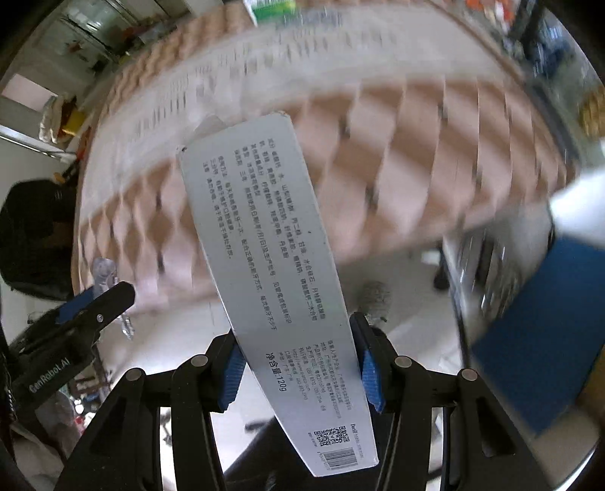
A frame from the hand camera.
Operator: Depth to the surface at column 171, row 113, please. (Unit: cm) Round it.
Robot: 26 cm.
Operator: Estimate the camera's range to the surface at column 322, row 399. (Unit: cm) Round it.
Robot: 9 cm.
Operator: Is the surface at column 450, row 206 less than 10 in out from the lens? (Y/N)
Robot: Y.
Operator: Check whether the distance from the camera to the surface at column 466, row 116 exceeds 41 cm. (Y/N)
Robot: N.
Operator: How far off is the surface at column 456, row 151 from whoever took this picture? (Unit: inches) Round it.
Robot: 7 in.
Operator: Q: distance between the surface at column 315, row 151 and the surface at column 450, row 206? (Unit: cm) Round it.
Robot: 14 cm.
